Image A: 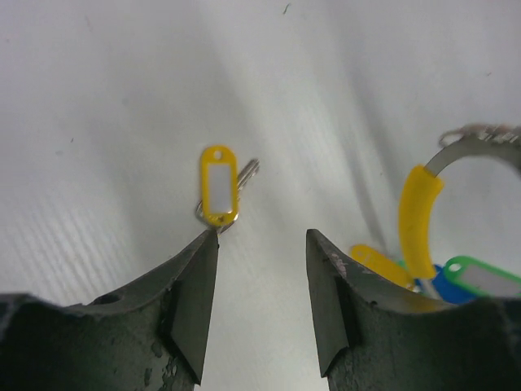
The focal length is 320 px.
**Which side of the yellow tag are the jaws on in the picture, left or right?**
Left.

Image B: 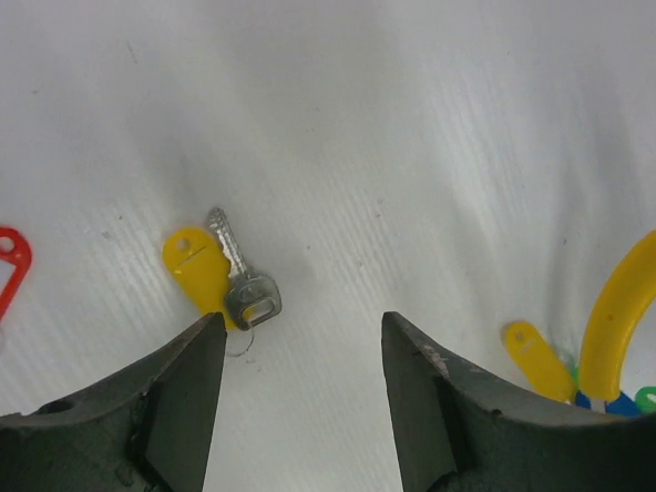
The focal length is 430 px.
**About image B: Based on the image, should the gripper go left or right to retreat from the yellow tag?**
Right.

